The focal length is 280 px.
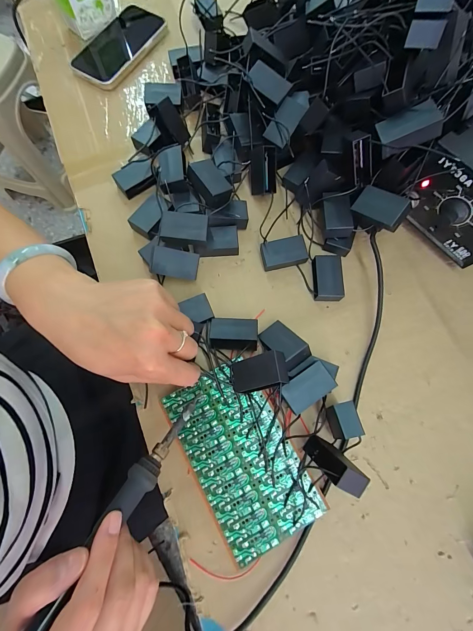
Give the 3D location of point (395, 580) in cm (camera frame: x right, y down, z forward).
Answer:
(14.0, 23.3, 24.6)

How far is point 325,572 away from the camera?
247 millimetres

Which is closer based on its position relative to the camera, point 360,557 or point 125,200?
point 360,557

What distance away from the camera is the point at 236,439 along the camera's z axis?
265 mm

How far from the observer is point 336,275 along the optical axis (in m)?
0.303

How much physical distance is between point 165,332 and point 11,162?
1540 mm

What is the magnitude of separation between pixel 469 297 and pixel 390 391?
0.477 feet

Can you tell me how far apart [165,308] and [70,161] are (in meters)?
0.288

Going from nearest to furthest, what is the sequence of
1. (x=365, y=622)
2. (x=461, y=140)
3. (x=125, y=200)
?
(x=365, y=622)
(x=461, y=140)
(x=125, y=200)

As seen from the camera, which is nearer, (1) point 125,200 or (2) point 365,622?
(2) point 365,622

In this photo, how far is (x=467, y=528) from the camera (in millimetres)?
257

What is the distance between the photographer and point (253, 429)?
0.875ft

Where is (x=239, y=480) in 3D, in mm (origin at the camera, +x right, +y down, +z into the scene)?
(3, 151, 256)

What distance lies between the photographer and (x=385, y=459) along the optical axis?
0.272 meters

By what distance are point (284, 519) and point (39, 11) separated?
74.4cm

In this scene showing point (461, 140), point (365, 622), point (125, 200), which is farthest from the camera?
point (125, 200)

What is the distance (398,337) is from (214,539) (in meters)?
0.271

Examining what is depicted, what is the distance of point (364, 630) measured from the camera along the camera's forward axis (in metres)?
0.235

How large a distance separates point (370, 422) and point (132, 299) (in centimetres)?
25.4

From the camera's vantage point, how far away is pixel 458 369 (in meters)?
0.297

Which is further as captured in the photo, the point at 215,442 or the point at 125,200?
the point at 125,200

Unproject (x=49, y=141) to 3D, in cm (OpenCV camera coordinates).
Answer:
(-84.8, -79.1, 126.8)

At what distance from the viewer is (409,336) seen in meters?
0.306
